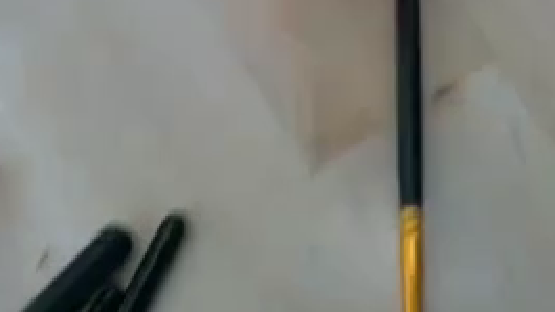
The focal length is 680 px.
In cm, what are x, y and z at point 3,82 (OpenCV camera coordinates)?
(-5.5, -1.4, 15.2)

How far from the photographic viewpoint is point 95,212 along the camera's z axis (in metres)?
0.141

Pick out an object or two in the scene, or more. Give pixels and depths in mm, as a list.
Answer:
- thin brush (407, 179): 132 mm

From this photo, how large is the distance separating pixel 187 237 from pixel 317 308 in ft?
0.095

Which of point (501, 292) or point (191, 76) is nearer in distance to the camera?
point (501, 292)

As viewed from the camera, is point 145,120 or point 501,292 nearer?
point 501,292

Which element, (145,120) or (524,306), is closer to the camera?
(524,306)

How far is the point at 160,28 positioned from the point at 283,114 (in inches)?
1.27

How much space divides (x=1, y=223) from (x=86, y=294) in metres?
0.024

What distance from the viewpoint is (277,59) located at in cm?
14.5

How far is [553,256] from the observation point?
0.124 metres

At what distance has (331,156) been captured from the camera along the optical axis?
0.450 ft

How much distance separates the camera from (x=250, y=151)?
0.459 feet

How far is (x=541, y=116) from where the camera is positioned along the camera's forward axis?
0.133 metres

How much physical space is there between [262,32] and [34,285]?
0.068 metres

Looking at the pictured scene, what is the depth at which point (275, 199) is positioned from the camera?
13.6 centimetres

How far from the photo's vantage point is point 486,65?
138 mm

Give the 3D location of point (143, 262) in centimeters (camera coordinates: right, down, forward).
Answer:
(-2.5, 2.0, 13.3)
